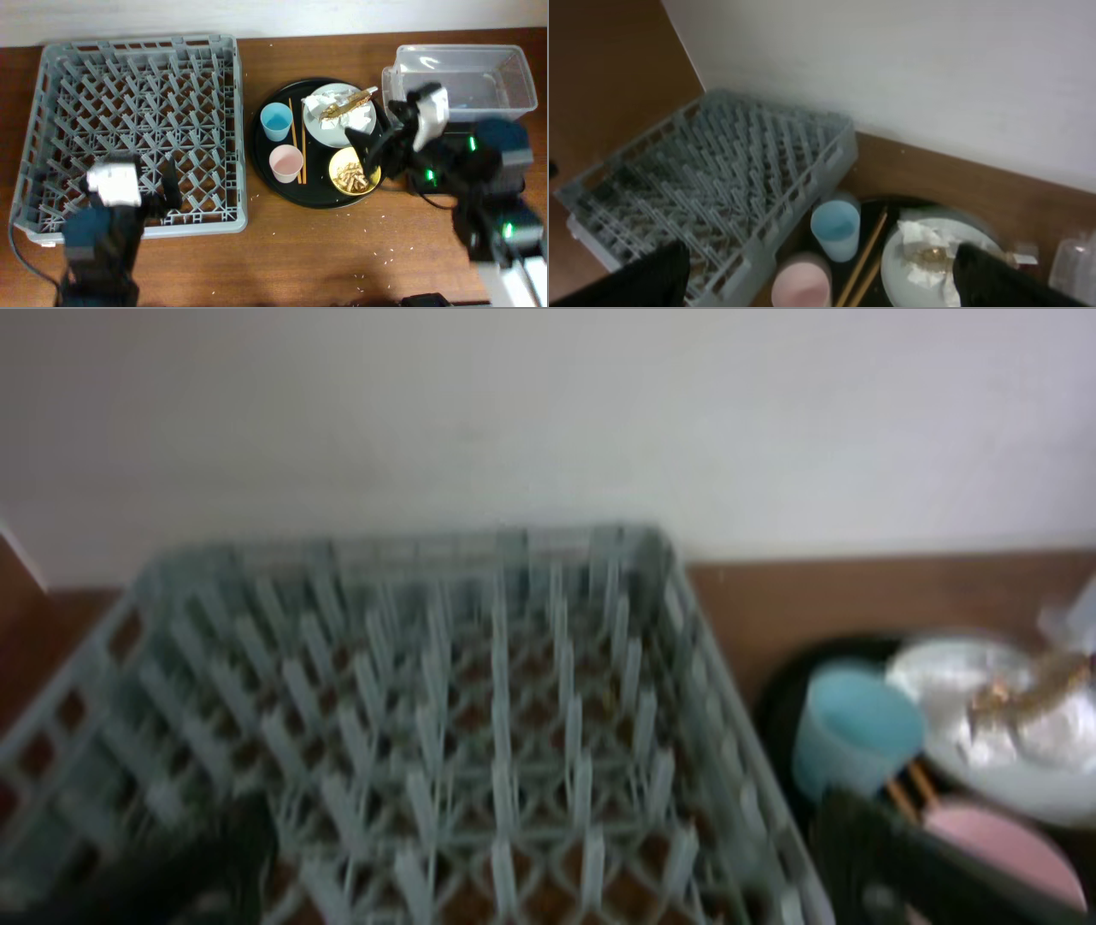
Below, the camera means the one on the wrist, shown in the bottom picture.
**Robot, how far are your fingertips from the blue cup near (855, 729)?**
409 millimeters.

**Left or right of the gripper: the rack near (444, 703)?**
Left.

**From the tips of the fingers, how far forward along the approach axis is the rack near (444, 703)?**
331 millimeters.

